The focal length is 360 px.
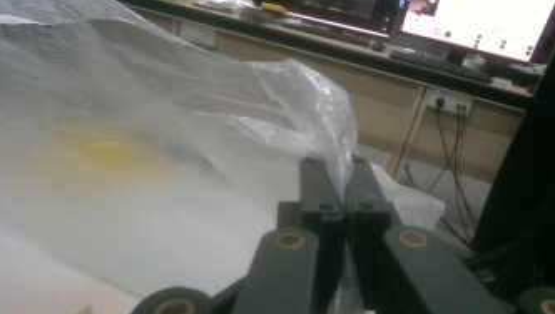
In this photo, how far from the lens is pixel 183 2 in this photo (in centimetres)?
177.6

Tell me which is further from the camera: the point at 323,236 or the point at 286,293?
the point at 323,236

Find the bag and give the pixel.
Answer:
(137, 149)

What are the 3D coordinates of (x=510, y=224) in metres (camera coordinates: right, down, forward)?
(0.824, 0.239, 1.230)

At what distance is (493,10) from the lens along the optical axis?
1512mm

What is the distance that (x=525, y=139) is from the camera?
1.131m

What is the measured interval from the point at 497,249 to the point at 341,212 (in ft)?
4.663

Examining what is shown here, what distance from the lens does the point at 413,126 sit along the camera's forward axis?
1.627 meters

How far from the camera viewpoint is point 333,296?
3.17 inches

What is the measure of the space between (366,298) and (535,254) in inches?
53.89

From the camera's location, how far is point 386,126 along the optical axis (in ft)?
5.541

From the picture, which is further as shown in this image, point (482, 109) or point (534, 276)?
point (482, 109)

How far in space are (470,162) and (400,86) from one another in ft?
1.530

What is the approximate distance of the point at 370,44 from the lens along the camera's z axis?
68.97 inches

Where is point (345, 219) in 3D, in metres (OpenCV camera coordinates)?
(0.016, 0.014, 0.083)

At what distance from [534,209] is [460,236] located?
49.0 cm

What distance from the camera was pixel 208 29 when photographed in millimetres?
1710

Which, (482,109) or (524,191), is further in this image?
(482,109)
